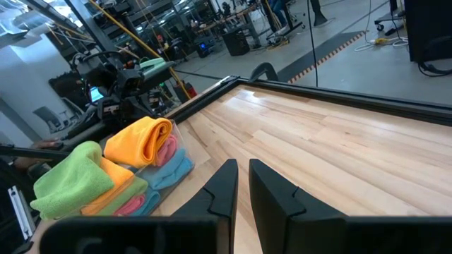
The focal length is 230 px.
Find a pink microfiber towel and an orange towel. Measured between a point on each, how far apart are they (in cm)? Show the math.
Pink microfiber towel: pixel (165, 154), depth ≈ 45.0 cm
Orange towel: pixel (132, 147), depth ≈ 41.8 cm
Gap in the image plane ≈ 5.5 cm
Depth gap = 45.0 - 41.8 = 3.2 cm
Straight-line distance = sqrt(gap in the image plane^2 + depth gap^2) = sqrt(5.5^2 + 3.2^2) = 6.4 cm
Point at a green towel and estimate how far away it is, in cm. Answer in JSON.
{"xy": [74, 183], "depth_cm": 36.6}
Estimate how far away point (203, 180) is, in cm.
43.9
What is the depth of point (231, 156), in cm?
46.8
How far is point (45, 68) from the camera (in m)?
4.710
